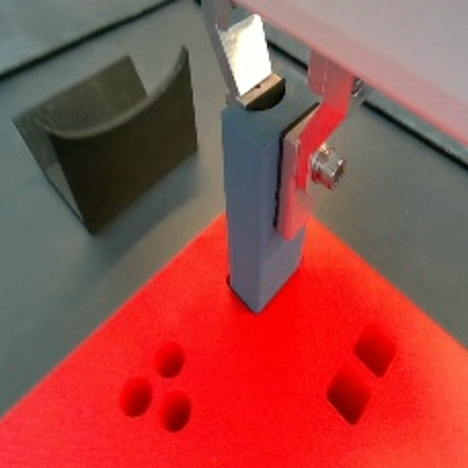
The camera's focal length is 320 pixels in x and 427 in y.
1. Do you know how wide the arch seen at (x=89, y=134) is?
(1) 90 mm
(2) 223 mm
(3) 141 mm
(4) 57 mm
(3) 141 mm
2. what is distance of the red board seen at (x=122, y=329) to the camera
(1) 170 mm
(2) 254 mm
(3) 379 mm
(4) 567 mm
(1) 170 mm
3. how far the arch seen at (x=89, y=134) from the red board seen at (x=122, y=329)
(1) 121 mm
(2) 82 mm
(1) 121 mm
